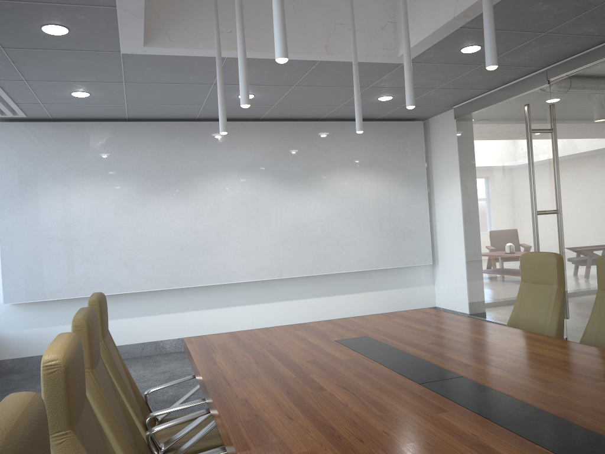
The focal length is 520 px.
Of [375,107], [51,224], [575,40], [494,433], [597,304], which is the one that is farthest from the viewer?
[375,107]

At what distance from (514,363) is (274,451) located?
5.32ft

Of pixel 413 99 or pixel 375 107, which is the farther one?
pixel 375 107

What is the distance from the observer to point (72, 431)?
1643 mm

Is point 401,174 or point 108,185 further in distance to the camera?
point 401,174

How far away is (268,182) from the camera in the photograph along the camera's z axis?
8211 millimetres

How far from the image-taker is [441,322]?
4.26 meters

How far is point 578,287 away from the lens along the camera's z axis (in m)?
6.20

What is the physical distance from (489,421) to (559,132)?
5.19 m

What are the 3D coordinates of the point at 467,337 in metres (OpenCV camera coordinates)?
(1.15, 0.77, 3.67)

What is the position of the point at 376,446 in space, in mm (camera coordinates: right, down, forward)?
(279, 823, 1971)

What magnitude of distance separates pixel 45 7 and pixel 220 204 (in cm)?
433

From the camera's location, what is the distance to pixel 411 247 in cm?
893

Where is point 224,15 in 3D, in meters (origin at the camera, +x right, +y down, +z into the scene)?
(-0.75, -2.04, 5.04)

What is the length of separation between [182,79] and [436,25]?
9.22ft

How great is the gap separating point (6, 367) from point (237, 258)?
11.5 ft

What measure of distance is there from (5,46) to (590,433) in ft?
16.8

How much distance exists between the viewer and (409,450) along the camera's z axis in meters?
1.91

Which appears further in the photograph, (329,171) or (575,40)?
(329,171)

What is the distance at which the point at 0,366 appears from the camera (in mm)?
7219

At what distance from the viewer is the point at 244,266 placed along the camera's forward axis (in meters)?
8.07

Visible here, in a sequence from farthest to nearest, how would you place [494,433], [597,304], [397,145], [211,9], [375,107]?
1. [397,145]
2. [375,107]
3. [211,9]
4. [597,304]
5. [494,433]

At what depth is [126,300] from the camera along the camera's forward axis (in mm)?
7736
